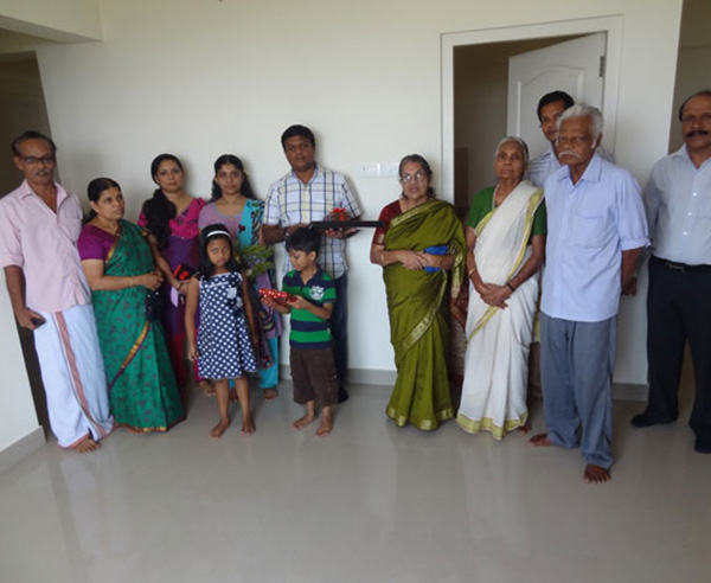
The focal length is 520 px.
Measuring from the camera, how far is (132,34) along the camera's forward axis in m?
3.29

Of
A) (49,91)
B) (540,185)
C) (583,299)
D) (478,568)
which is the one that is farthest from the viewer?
(49,91)

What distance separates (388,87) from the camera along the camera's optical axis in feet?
9.71

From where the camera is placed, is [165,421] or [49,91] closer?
[165,421]

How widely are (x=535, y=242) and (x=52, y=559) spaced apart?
2424 millimetres

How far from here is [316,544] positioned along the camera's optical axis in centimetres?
199

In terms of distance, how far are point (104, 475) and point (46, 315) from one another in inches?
33.9

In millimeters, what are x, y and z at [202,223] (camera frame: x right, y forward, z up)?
(-911, 3082, 405)

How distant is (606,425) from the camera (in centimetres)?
233

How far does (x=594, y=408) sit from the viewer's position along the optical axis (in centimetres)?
231

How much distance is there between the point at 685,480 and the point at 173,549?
2.17m

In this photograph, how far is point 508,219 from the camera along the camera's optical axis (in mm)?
2439

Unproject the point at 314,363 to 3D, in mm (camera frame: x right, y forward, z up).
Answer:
(-217, 2758, -381)

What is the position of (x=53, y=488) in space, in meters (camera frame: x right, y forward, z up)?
(-1.43, 2.46, -0.94)

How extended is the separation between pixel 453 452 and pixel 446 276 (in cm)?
87

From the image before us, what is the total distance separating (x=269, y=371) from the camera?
3303 mm

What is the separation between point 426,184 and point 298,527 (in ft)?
5.52

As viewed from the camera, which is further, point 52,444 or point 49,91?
point 49,91

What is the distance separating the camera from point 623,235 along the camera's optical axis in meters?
2.10

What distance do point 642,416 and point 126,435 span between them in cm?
280

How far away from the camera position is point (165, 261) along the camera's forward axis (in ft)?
9.98

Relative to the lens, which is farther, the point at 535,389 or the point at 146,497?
the point at 535,389

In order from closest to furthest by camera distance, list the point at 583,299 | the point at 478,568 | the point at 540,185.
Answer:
the point at 478,568 → the point at 583,299 → the point at 540,185
